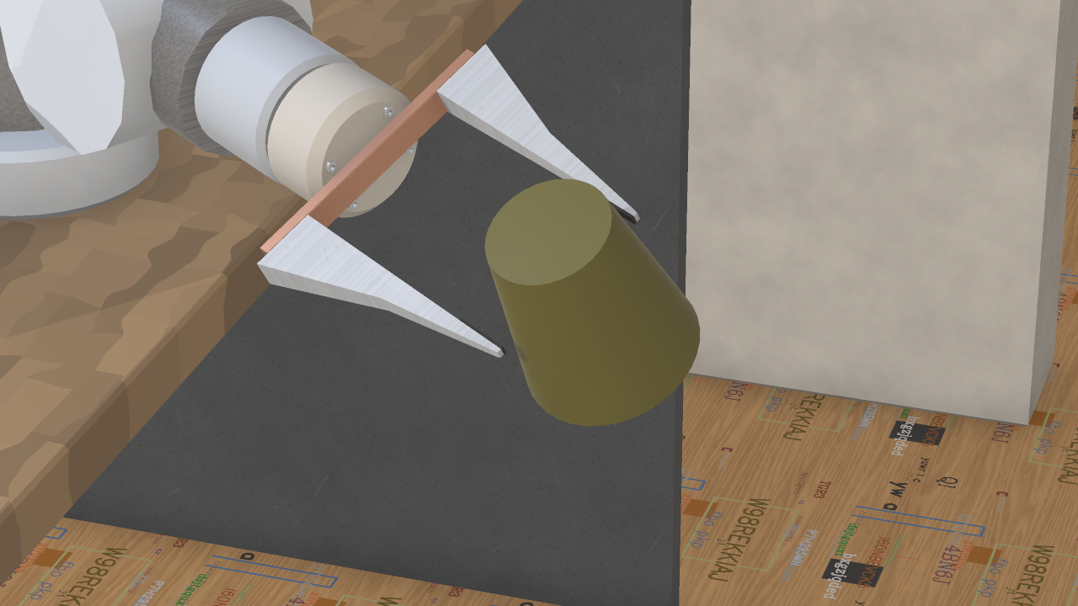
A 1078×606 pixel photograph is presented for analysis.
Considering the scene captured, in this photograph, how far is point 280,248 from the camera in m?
1.34

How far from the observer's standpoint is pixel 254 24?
4.587 ft

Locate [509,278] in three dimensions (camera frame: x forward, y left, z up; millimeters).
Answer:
(1244, 11, 9)

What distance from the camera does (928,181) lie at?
2542 mm

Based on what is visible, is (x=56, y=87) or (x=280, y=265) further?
(x=56, y=87)

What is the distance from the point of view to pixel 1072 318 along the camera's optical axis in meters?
2.78

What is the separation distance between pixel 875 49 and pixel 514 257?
1.30m

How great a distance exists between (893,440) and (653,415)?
0.37m

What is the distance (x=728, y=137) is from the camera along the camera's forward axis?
8.466ft

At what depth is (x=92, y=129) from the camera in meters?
1.44

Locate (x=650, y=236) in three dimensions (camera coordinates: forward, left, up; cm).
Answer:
(222.2, -7.6, 4.5)

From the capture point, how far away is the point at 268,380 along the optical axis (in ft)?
7.80

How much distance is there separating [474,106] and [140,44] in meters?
0.16

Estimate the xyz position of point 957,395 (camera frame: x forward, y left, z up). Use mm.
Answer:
(2617, -335, -74)

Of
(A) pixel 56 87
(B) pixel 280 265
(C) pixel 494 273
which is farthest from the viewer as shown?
(A) pixel 56 87

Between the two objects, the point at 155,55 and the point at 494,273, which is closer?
the point at 494,273

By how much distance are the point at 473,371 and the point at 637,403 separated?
1039 millimetres

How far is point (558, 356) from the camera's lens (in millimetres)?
1263

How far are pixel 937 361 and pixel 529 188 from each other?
1.38m

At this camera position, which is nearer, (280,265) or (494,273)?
(494,273)

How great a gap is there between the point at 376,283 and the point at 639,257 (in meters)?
0.12

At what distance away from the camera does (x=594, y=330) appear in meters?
1.25

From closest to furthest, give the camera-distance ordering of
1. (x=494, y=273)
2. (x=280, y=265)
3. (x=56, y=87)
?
(x=494, y=273) < (x=280, y=265) < (x=56, y=87)
